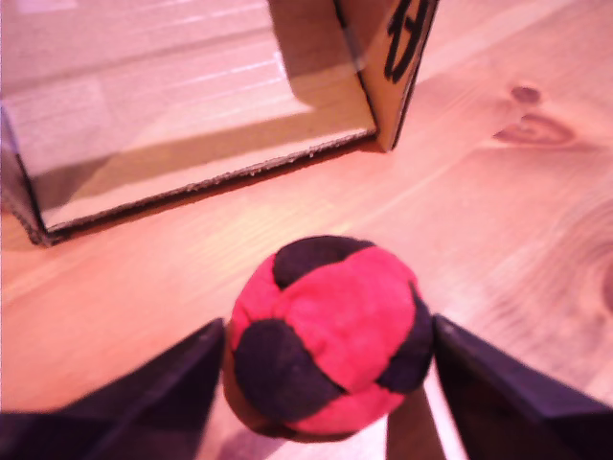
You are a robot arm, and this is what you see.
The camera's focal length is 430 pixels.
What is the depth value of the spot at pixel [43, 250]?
The z-distance from the camera to the spot at pixel [43, 250] is 6.2 inches.
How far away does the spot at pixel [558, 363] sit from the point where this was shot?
From the lens, the spot at pixel [558, 363] is about 5.6 inches away.
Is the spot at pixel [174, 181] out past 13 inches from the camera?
No
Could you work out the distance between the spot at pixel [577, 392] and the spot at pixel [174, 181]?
From the spot at pixel [577, 392] to the spot at pixel [174, 181] it is 5.7 inches.
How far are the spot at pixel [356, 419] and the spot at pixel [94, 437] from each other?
The estimated distance from the spot at pixel [94, 437] to the spot at pixel [356, 419] is 2.2 inches.
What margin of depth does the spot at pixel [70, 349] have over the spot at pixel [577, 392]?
The front-to-back separation from the spot at pixel [577, 392] back to the spot at pixel [70, 349] is 2.2 inches.
